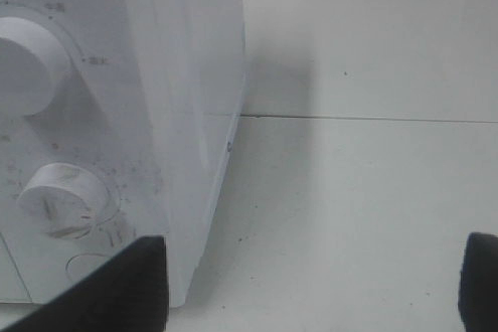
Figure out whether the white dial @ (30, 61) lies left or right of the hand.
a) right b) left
b
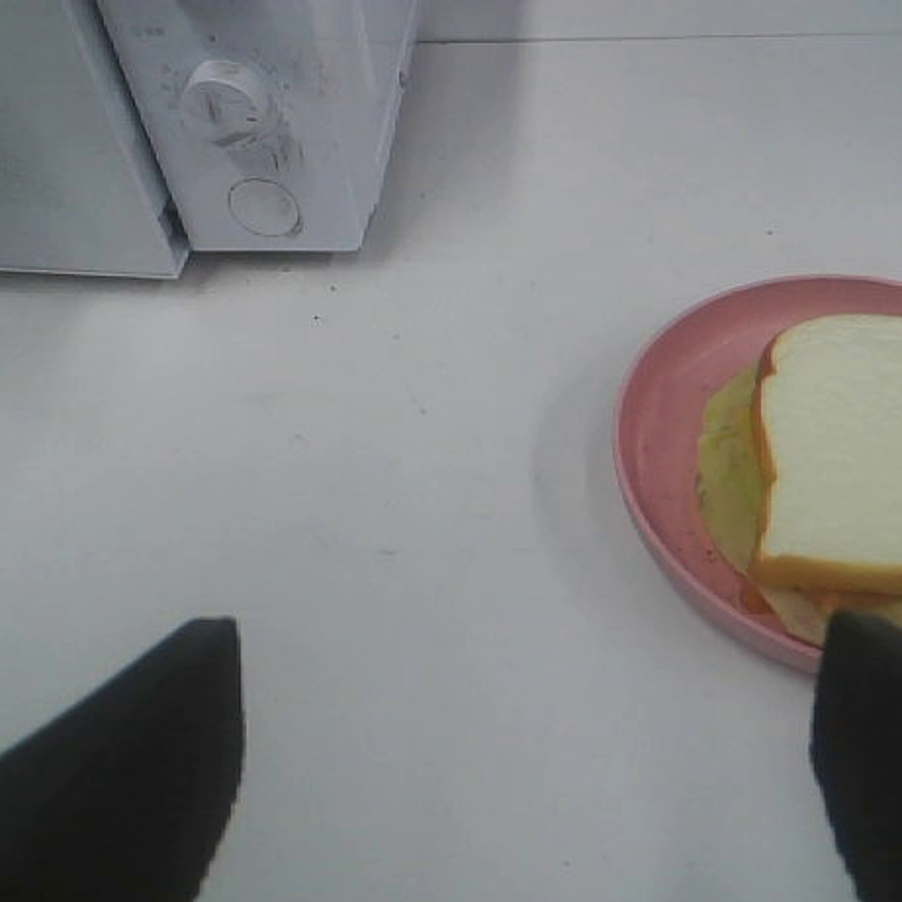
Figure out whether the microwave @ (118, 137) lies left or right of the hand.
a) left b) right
a
